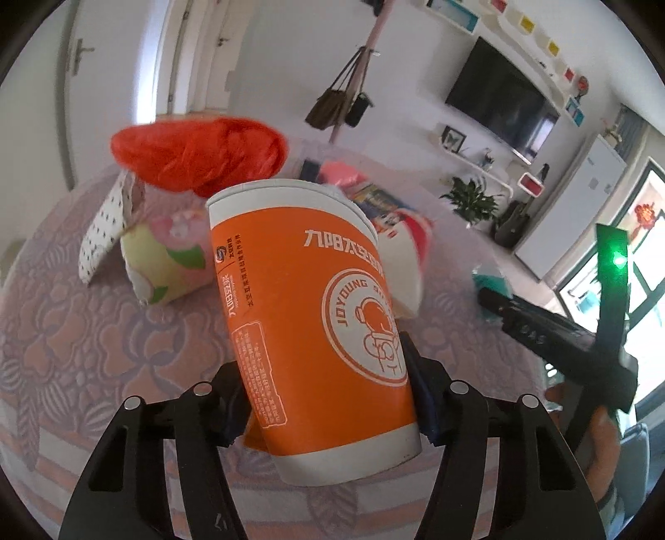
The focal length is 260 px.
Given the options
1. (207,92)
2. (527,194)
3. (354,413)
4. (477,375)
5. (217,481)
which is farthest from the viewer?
(207,92)

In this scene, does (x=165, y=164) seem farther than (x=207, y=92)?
No

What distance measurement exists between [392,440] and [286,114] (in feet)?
5.726

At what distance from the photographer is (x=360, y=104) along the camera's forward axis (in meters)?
1.190

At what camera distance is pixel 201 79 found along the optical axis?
6.696 ft

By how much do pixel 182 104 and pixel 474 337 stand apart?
3.384 metres

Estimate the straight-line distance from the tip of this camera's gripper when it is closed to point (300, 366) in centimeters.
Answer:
5.7

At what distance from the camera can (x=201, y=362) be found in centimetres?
12.2

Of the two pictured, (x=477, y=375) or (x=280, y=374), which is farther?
(x=477, y=375)

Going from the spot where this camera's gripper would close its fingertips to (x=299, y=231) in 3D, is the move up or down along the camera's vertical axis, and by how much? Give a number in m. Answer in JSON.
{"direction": "up", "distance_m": 0.050}

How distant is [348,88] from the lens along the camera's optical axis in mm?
1135

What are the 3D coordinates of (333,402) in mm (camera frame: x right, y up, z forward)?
(1, -39, 71)

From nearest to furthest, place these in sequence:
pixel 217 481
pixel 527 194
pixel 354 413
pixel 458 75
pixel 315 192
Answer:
pixel 217 481 < pixel 354 413 < pixel 315 192 < pixel 458 75 < pixel 527 194

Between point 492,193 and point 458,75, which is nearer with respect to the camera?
point 458,75

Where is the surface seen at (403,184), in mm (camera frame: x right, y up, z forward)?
(101, 129, 338)

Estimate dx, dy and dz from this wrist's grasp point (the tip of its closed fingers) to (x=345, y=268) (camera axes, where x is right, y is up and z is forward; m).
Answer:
(0.005, 0.037, -0.039)

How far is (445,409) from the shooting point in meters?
0.070

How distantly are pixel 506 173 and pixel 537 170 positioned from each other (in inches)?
16.78

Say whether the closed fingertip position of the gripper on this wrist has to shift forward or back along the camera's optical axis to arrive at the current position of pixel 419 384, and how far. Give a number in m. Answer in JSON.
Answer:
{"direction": "back", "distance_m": 0.048}

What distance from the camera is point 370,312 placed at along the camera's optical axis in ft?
0.294

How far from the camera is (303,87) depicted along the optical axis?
126.5 centimetres

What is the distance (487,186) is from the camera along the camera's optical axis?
185.8 centimetres

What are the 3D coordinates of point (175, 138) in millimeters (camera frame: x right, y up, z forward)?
(-99, 87, 123)

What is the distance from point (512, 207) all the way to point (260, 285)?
2.754 m

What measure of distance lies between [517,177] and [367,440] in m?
2.484

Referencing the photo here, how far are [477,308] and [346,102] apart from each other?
137.0 cm

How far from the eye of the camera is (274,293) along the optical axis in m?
0.082
